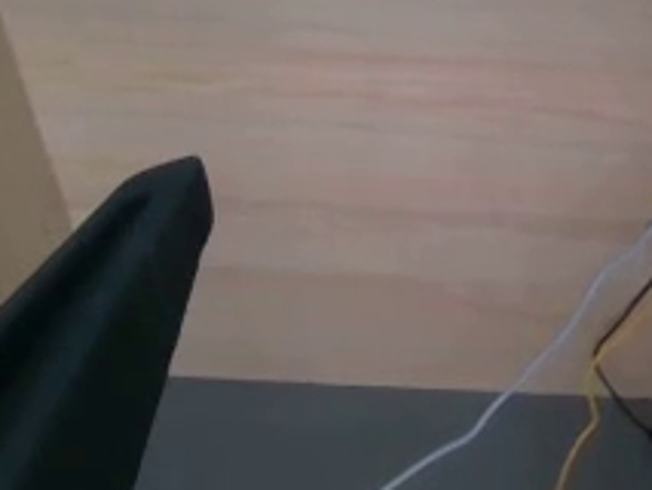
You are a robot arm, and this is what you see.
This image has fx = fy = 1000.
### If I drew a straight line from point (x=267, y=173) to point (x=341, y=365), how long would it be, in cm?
I get 32.8 centimeters.

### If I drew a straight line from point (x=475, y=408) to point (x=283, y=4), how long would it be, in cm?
I get 57.9 centimeters.

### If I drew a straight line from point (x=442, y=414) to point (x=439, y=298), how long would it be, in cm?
I get 16.9 centimeters.

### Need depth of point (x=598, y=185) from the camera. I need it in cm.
98.2 centimeters or so.

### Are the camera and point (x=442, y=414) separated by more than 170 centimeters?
No.

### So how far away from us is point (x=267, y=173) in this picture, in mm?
1040 millimeters from the camera.

